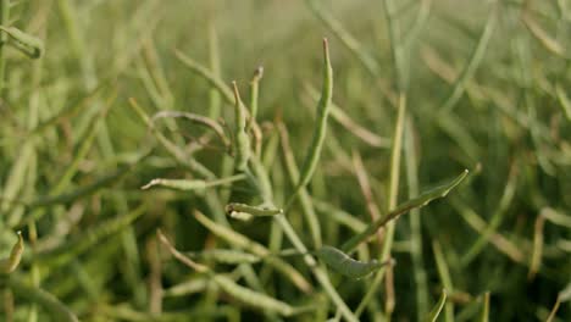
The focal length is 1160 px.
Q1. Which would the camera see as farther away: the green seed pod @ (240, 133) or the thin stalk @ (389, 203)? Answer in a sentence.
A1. Given the green seed pod @ (240, 133) and the thin stalk @ (389, 203), the farther one from the lens is the thin stalk.

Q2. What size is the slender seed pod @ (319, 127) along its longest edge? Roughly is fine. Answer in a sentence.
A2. The overall length of the slender seed pod @ (319, 127) works out to 7 cm.

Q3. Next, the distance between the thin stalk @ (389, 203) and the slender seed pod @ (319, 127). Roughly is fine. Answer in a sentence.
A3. Measured in 3D, the distance from the thin stalk @ (389, 203) to the slender seed pod @ (319, 127) is 9 cm.

